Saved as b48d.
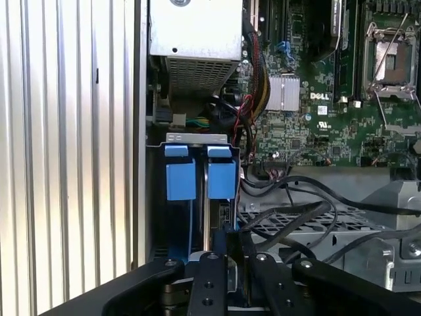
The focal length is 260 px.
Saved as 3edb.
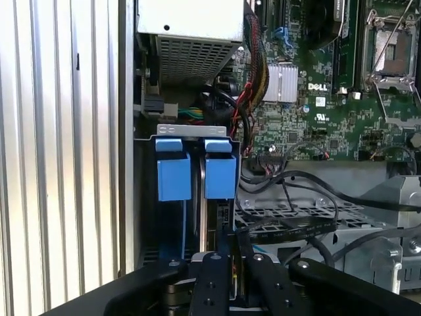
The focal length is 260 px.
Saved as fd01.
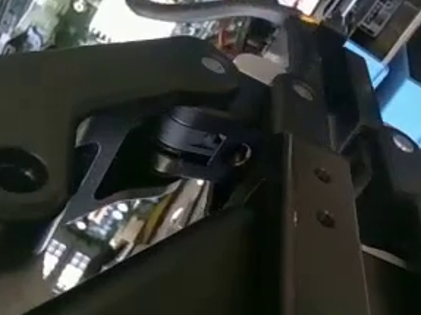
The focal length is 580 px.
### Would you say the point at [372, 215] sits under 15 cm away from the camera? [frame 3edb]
no

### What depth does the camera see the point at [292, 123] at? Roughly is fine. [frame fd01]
about 11 cm

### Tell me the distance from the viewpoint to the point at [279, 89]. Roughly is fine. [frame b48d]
about 32 cm

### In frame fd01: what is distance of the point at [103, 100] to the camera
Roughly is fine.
about 9 cm

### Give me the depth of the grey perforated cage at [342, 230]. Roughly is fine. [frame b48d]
about 27 cm

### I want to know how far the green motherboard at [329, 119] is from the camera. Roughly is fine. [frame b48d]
about 34 cm

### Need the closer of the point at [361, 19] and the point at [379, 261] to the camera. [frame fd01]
the point at [379, 261]

